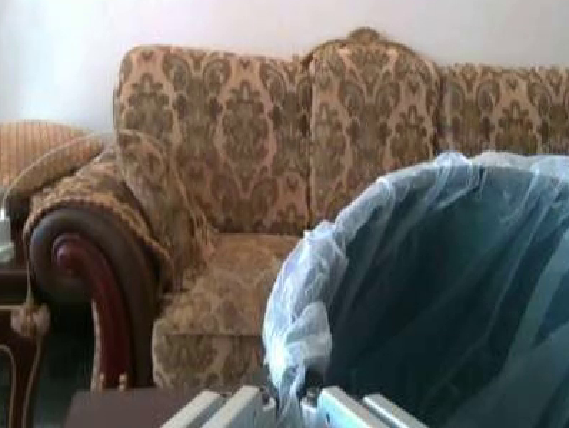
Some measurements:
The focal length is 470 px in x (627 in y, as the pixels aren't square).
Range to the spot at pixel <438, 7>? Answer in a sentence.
The spot at pixel <438, 7> appears at a camera distance of 217.3 centimetres.
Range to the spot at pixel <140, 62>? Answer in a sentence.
The spot at pixel <140, 62> appears at a camera distance of 173.2 centimetres.
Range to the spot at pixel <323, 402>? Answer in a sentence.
The spot at pixel <323, 402> appears at a camera distance of 16.0 centimetres.
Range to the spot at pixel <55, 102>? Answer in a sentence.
The spot at pixel <55, 102> appears at a camera distance of 196.4 centimetres.
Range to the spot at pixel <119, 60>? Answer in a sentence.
The spot at pixel <119, 60> appears at a camera distance of 197.9 centimetres.
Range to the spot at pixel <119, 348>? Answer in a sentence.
The spot at pixel <119, 348> appears at a camera distance of 123.2 centimetres.
